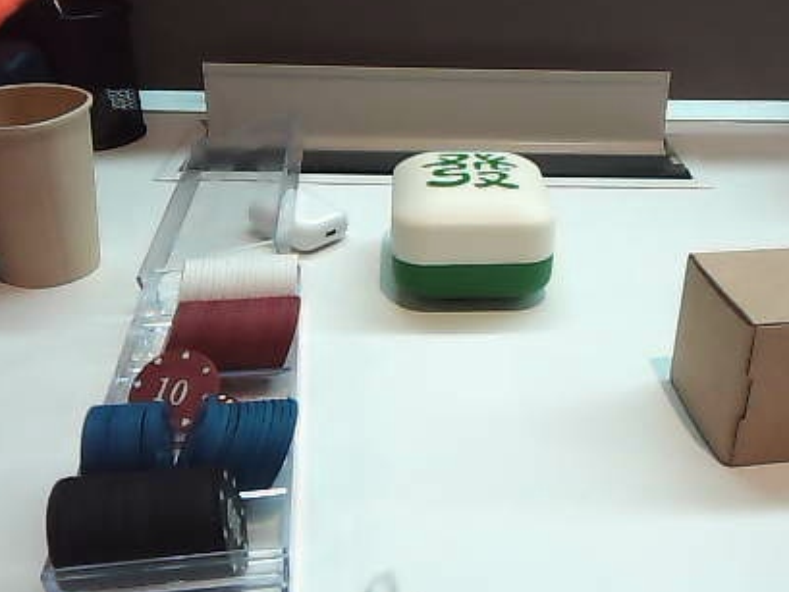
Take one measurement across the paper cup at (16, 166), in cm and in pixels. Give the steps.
Physical size ≈ 11.0 cm
Endpoints: (12, 84), (22, 287)
Apparent size = √((22 − 12)² + (287 − 84)²) = 203 px
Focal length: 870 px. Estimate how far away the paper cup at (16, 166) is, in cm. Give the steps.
Depth = focal length × physical size / apparent size = 870 × 11.0 / 203 = 47.1 cm
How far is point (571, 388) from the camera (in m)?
0.409
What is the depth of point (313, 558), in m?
0.313
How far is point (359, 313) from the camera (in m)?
0.464
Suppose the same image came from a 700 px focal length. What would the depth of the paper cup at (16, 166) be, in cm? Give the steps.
Depth = focal length × physical size / apparent size = 700 × 11.0 / 203 = 37.9 cm
